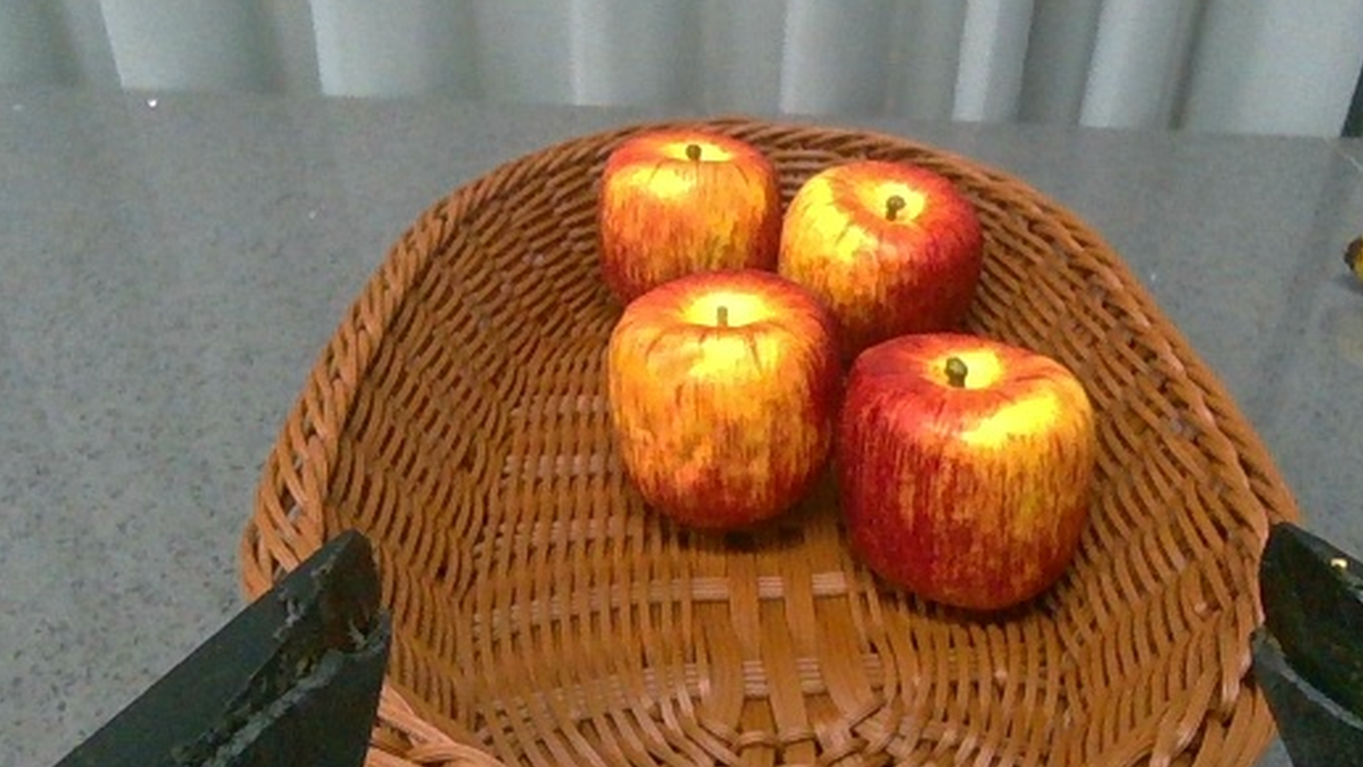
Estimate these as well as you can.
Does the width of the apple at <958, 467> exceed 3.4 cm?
Yes.
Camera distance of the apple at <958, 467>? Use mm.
251 mm.
